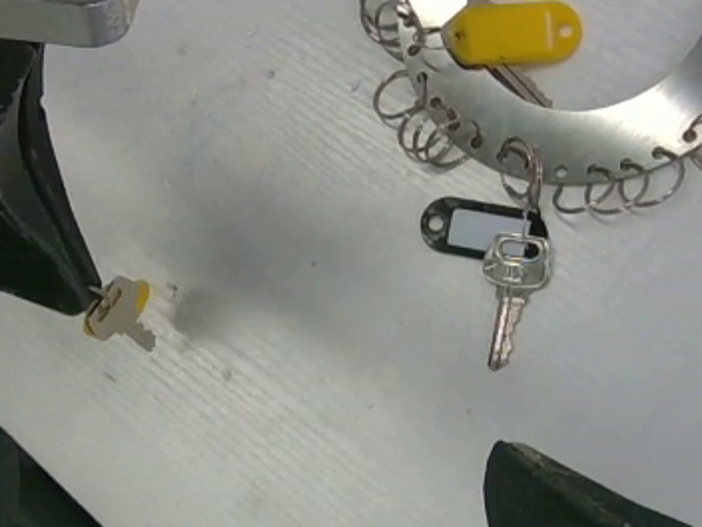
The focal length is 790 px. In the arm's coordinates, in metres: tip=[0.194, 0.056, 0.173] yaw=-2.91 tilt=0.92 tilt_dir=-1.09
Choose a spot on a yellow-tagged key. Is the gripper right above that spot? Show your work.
Yellow-tagged key: pixel (537, 32)
Going straight down, the gripper lands at: (395, 412)
Gap right in the picture ~ 0.056 m
Gap up in the picture ~ 0.144 m
Picture right, in the arm's axes = (cos(yaw), sin(yaw)) = (cos(-2.91), sin(-2.91)) = (-0.973, -0.230)
Picture up, in the arm's axes = (-sin(yaw), cos(yaw)) = (0.230, -0.973)
Move = gap right * picture right + gap up * picture up = 0.056 * (-0.973, -0.230) + 0.144 * (0.230, -0.973) = (-0.021, -0.153) m
New position = tip + move = (0.194, 0.056) + (-0.021, -0.153) = (0.173, -0.097) m
Distance to move = sqrt((-0.021)**2 + (-0.153)**2) = 0.154 m
Lined up (within 0.02 m)? 0.154 >= 0.02, so no
